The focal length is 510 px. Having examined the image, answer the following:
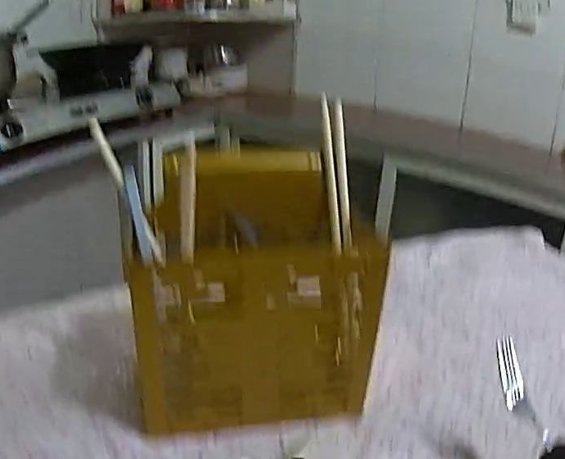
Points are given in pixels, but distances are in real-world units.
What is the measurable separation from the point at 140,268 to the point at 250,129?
1.241 metres

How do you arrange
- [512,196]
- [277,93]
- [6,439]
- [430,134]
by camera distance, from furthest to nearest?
1. [277,93]
2. [430,134]
3. [512,196]
4. [6,439]

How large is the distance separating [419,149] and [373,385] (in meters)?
0.954

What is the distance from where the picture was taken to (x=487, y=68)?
63.16 inches

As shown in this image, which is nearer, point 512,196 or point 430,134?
point 512,196

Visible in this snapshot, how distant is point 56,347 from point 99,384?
2.68 inches

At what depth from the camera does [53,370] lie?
355mm

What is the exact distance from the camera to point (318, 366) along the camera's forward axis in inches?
12.32

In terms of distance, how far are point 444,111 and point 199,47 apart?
0.972m

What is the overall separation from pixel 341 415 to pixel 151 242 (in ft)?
0.575

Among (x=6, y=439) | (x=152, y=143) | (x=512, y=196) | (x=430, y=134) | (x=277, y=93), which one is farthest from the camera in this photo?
(x=277, y=93)

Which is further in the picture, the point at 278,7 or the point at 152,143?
the point at 278,7

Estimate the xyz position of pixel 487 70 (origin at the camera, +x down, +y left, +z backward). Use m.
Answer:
(-0.581, -0.700, -1.607)

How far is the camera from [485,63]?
1604mm

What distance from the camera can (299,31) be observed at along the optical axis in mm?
1894

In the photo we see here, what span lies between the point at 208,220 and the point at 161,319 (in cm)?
8.8

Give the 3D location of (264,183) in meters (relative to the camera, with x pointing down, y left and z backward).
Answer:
(-0.031, 0.012, -0.340)

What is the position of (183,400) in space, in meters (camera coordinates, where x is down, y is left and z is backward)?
(0.105, 0.062, -0.297)

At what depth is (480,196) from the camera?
1206 mm

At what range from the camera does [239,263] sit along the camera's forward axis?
0.273 meters

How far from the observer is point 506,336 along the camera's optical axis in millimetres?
447

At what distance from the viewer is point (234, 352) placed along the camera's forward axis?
294 millimetres

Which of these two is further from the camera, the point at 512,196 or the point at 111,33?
the point at 111,33
